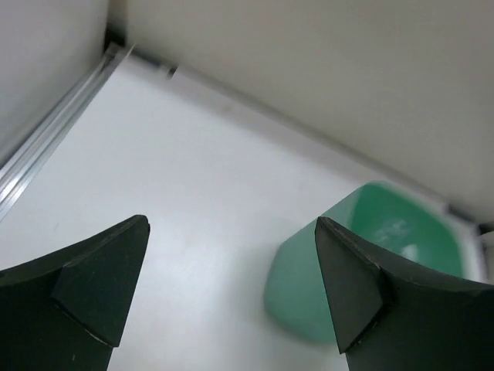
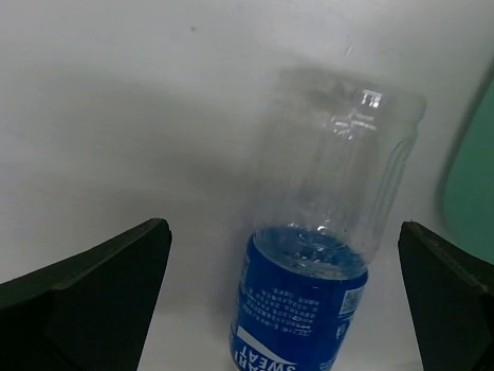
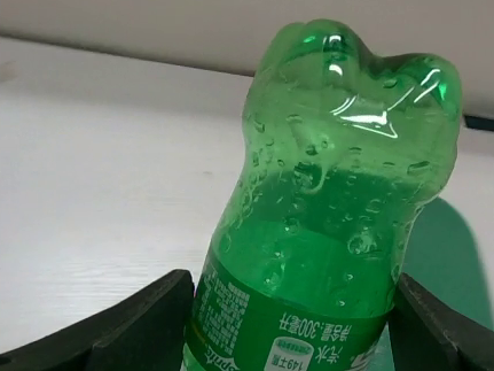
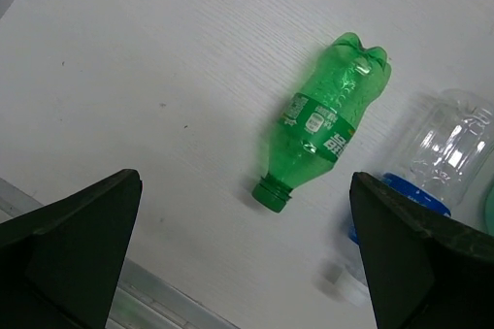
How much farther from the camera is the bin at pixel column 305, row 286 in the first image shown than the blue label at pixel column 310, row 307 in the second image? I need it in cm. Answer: 24.5 cm
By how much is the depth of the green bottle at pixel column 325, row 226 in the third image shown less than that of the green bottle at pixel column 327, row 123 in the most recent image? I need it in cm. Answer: 18.5 cm
